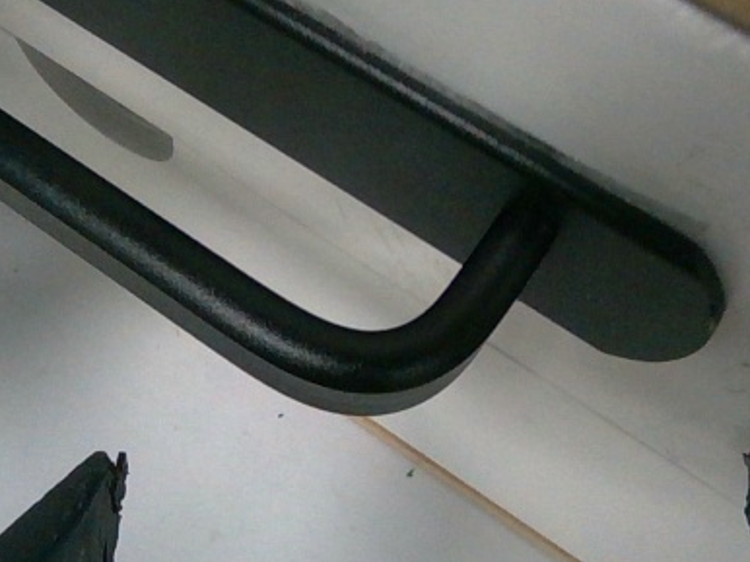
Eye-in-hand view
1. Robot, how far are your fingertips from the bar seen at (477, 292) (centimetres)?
Measured at the fingertips, my distance to the bar seen at (477, 292) is 3.0 centimetres.
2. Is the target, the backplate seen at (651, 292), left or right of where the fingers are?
To center on the backplate seen at (651, 292), the arm must translate right.
